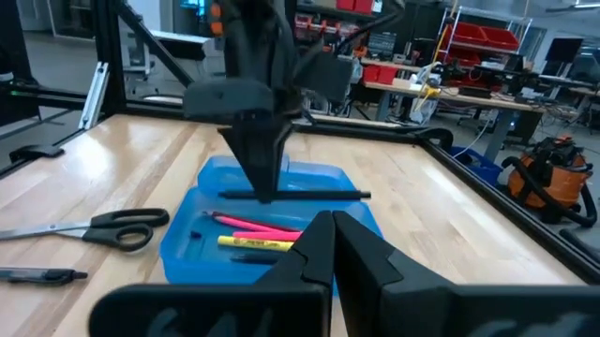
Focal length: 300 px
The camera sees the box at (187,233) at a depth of 33.5 cm.
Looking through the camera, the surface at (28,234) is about 30.2 cm away.
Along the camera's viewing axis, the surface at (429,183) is 55.2 cm out.
